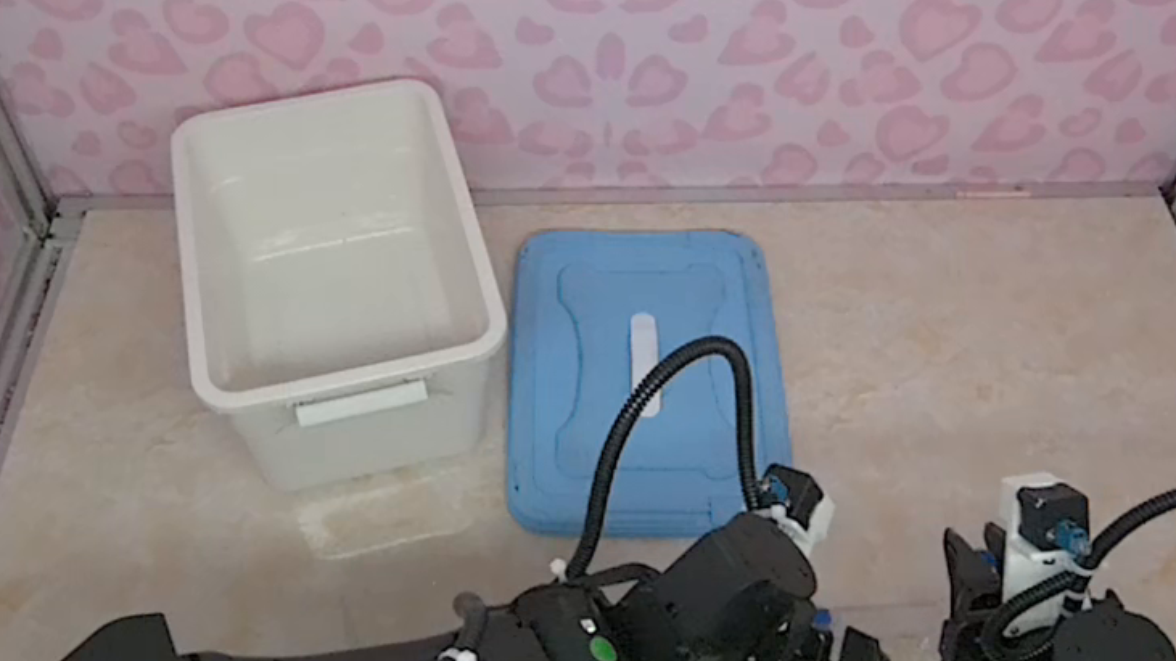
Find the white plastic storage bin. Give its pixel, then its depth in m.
(338, 293), 1.154 m
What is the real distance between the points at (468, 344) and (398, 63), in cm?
36.4
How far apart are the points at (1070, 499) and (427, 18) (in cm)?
69.9
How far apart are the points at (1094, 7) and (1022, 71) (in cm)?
8.7
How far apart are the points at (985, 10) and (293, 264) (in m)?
0.690
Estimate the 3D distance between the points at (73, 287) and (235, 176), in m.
0.220
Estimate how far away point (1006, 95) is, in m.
1.176
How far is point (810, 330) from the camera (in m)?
1.126
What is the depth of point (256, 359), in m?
1.100
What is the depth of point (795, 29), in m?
1.120
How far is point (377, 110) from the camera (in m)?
1.091
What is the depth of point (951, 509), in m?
1.011
